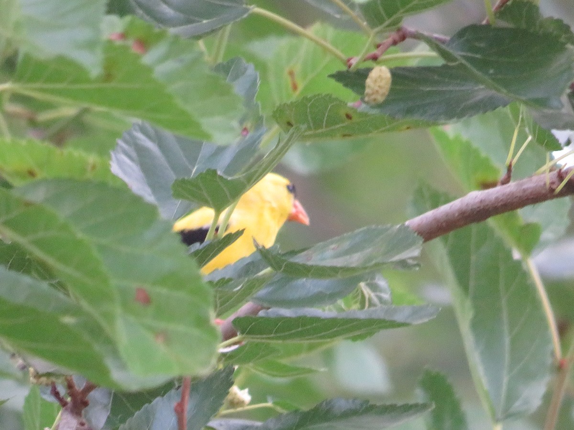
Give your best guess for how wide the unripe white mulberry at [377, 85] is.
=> 10 millimetres
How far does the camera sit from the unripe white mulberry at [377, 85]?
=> 402 millimetres
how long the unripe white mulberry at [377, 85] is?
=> 16 millimetres
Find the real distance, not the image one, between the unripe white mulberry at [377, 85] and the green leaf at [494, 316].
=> 177 millimetres
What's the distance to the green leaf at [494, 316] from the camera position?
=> 529 millimetres
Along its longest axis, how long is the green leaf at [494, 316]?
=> 119 millimetres
